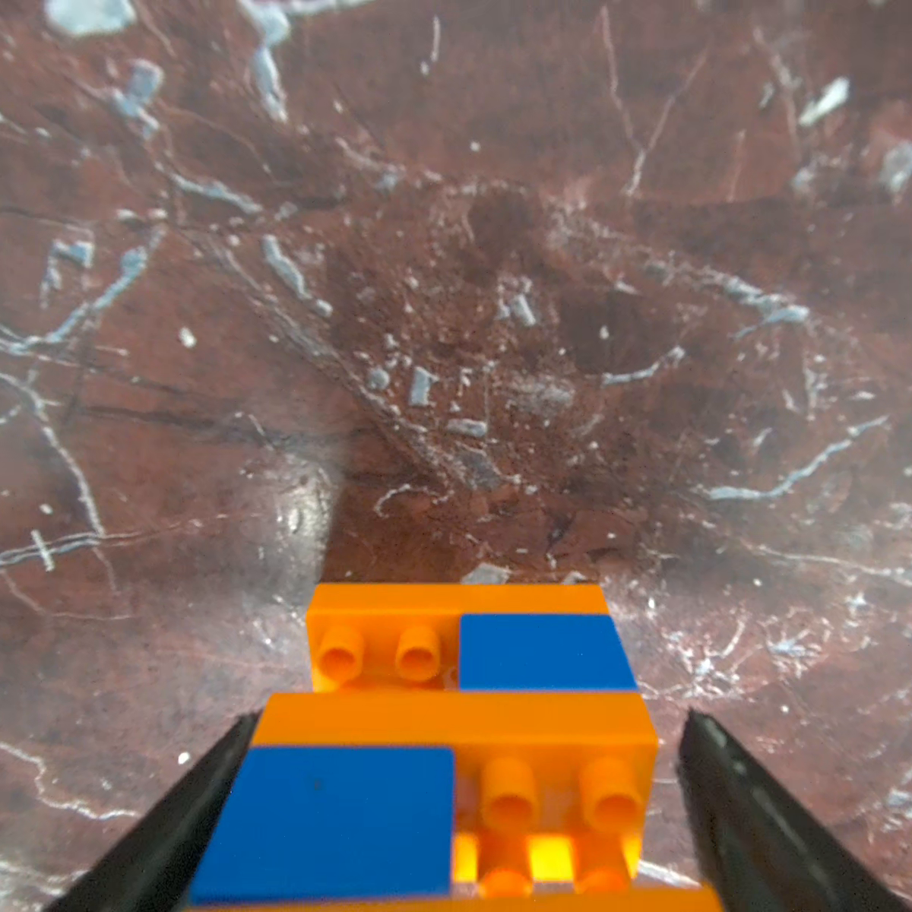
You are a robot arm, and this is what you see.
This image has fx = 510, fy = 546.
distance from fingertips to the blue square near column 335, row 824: 34 millimeters
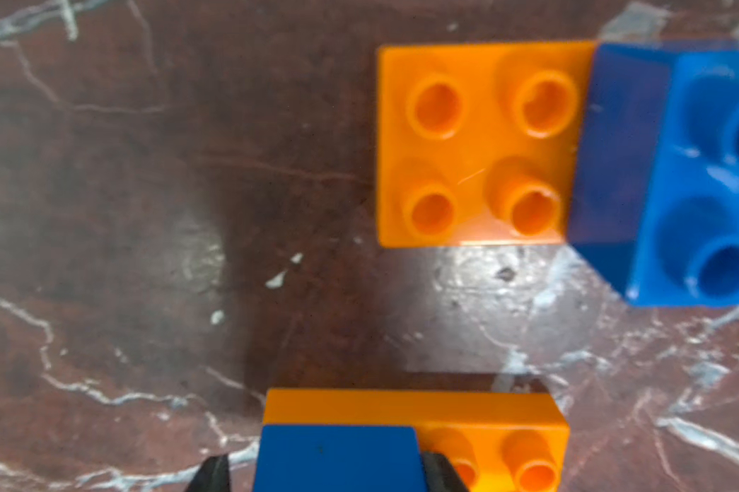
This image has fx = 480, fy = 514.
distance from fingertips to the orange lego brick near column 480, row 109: 73 millimeters
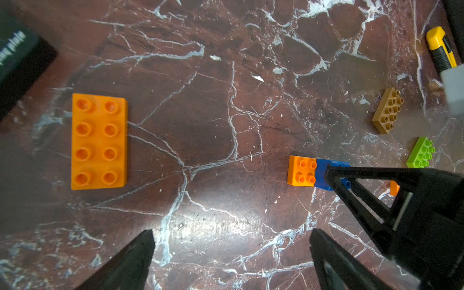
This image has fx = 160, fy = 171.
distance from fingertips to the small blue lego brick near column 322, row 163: 145 millimeters
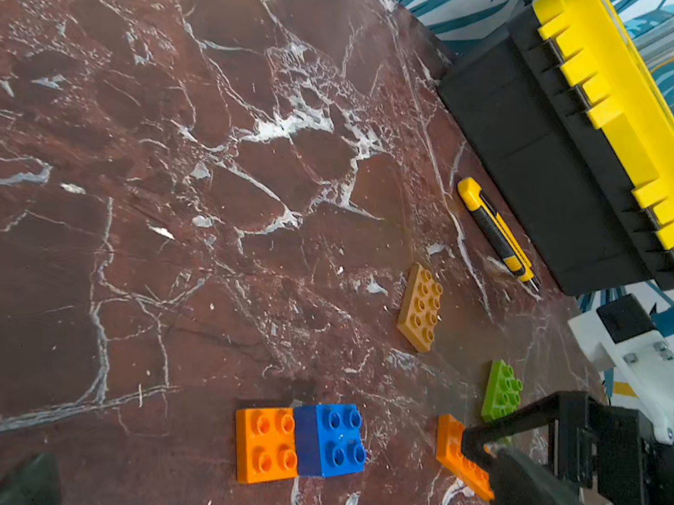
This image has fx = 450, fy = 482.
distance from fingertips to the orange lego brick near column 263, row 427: 145 millimeters
